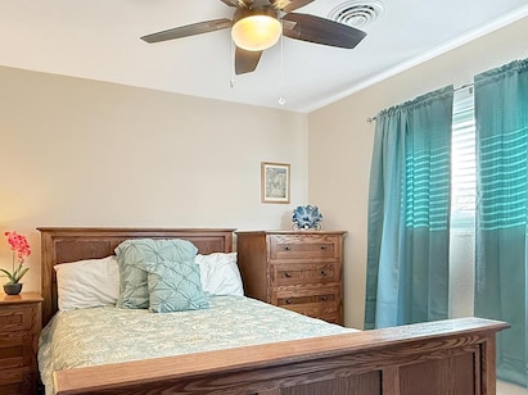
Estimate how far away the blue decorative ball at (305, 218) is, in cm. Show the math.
Endpoints: (291, 217), (322, 217)
True size ≈ 31.2 cm
Size in the image = 322 - 291 = 31 px
Focal length ≈ 380 px
Depth = focal length × true size / size in the image = 380 × 31.2 / 31 = 382.5 cm
